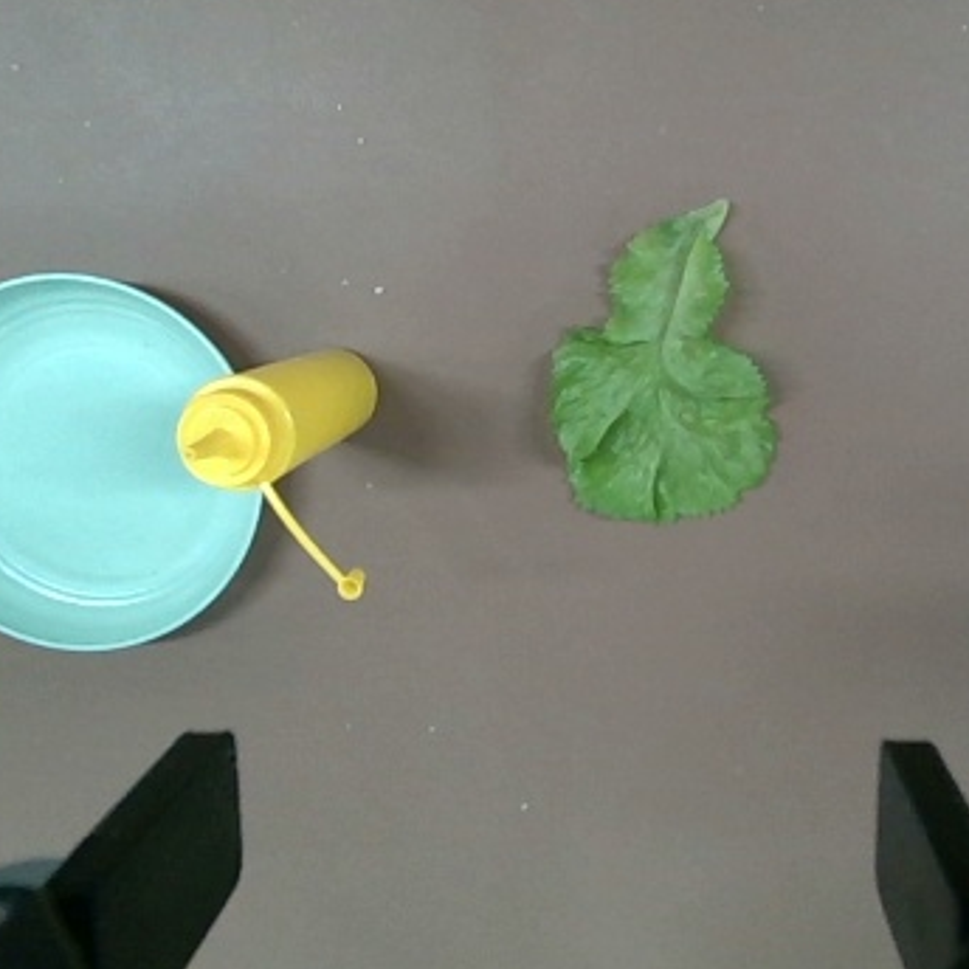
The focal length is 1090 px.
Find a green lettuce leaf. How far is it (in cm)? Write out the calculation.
Position in the image: (663, 395)
Opposite edges: (625, 250), (684, 517)
Span in pixels = sqrt((684 - 625)^2 + (517 - 250)^2) = 273 px
Physical span ≈ 14.3 cm
Depth = focal length * physical span / span in pixels = 1090 * 14.3 / 273 = 57.1 cm
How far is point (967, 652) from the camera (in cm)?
58.7
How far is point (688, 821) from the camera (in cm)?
60.2
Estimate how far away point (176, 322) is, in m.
0.551
